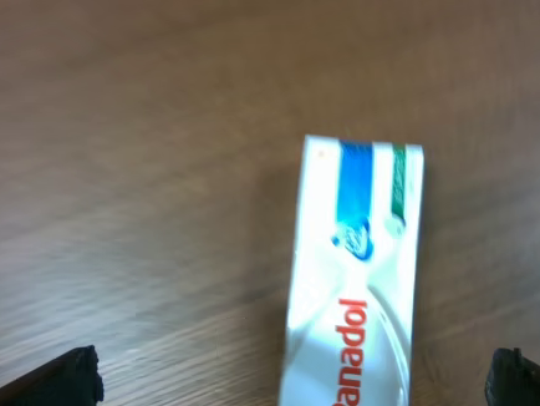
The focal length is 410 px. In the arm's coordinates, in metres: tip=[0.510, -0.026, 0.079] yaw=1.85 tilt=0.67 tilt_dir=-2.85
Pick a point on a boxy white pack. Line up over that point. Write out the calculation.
Boxy white pack: at (342, 400)
Going straight down, the gripper lands at: (294, 345)
Offset right in the image ≈ 0.018 m
Offset up in the image ≈ -0.021 m
Image right, in the arm's axes = (cos(yaw), sin(yaw)) = (cos(1.85), sin(1.85)) = (-0.276, 0.961)
Image up, in the arm's axes = (-sin(yaw), cos(yaw)) = (-0.961, -0.276)
Move = offset right * image right + offset up * image up = 0.018 * (-0.276, 0.961) + (-0.021) * (-0.961, -0.276) = (0.015, 0.023) m
Target = tip + move = (0.510, -0.026) + (0.015, 0.023) = (0.525, -0.003) m
Length of the move = sqrt(0.015^2 + 0.023^2) = 0.027 m
Lined up before moving (within 0.02 m)? 0.027 >= 0.02, so no
